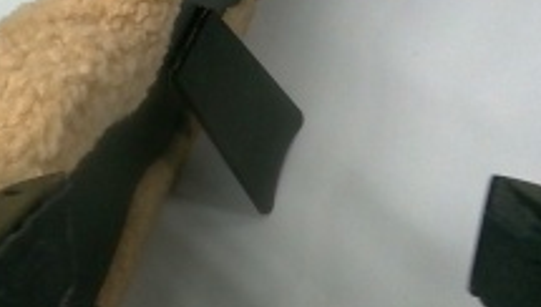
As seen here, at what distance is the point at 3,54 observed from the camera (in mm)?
100

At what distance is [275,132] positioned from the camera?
0.219 m

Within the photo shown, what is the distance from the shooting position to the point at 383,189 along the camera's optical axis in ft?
0.720

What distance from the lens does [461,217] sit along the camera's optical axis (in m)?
0.210

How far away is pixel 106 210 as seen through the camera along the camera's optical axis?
16.4cm

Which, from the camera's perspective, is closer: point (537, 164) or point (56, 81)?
point (56, 81)

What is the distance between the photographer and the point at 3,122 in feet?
0.299

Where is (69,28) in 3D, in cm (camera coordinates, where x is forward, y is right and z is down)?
(11.2, -4.2, -2.6)

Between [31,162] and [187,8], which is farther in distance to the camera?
[187,8]

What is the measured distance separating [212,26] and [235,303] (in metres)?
0.098

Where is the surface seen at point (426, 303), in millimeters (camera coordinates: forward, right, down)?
(192, 53, 52)

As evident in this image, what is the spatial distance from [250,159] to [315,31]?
9.8 cm

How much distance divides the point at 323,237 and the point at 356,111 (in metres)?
0.062

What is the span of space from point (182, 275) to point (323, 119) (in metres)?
0.091

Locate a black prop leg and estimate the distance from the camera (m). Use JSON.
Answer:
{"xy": [240, 114], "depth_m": 0.200}

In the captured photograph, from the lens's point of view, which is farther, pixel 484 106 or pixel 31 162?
pixel 484 106

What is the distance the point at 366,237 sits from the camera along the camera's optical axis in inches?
8.18

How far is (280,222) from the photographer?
21.4 cm
